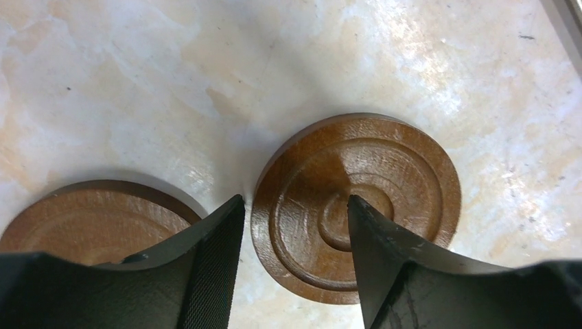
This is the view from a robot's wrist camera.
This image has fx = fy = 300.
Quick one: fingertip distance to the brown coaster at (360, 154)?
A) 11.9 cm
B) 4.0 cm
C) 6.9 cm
B) 4.0 cm
